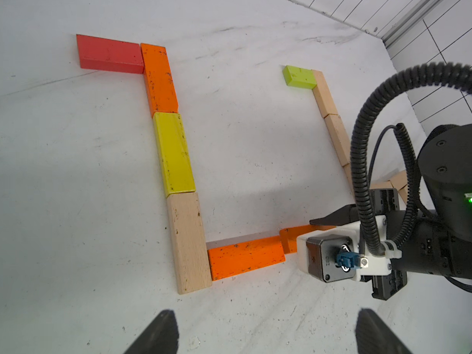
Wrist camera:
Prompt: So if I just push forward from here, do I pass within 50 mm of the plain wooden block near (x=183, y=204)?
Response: Nope

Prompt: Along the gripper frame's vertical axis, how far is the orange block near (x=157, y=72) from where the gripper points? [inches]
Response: Up: 2.1 in

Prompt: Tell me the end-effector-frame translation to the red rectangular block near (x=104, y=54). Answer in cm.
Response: Left: 16.4 cm; up: 7.1 cm; forward: 23.1 cm

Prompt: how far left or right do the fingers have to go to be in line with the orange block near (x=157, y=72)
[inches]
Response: Left: 4.7 in

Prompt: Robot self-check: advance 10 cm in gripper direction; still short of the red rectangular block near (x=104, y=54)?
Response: Yep

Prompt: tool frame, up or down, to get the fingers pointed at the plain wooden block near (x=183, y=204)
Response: Down

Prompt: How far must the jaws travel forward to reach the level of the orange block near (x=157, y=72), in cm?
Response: 25.3 cm

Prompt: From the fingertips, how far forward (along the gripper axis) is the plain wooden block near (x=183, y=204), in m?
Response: 0.156 m

